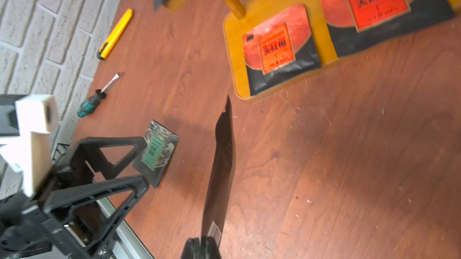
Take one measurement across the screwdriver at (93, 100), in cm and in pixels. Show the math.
Physical size ~ 15.5 cm
Opposite edges: (78, 116), (119, 75)
Size in the image = sqrt((119 - 78)**2 + (116 - 75)**2) = 58 px
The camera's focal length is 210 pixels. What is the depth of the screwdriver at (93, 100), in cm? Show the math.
Distance = focal length * physical size / size in the image = 210 * 15.5 / 58 = 56.1 cm
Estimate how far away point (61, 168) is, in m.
0.242
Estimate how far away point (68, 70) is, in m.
0.621
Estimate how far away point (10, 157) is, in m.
0.203
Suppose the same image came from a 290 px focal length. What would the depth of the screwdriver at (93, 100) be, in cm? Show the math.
Distance = focal length * physical size / size in the image = 290 * 15.5 / 58 = 77.5 cm
